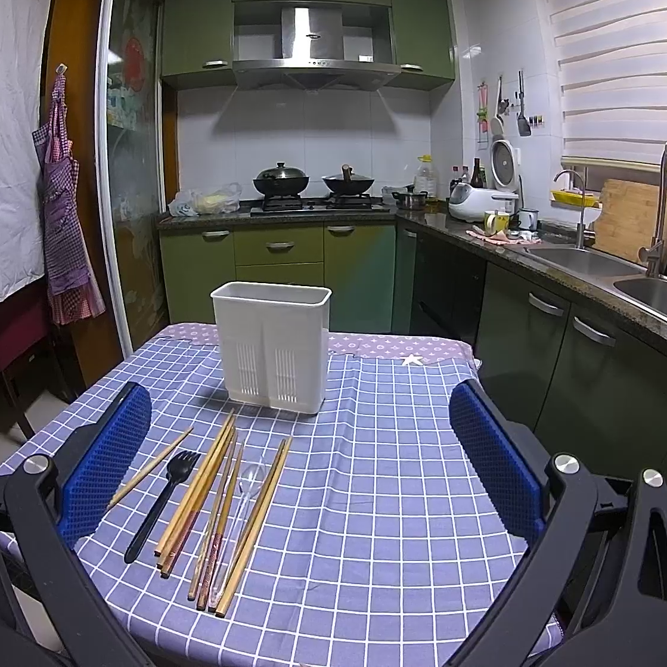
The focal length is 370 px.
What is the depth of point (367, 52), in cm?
211.3
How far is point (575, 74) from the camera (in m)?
1.050
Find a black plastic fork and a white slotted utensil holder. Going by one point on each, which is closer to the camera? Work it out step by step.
Black plastic fork: at (160, 496), depth ≈ 31.9 cm
White slotted utensil holder: at (273, 346), depth ≈ 44.4 cm
Depths: 31.9 < 44.4
Answer: black plastic fork
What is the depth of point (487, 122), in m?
1.720
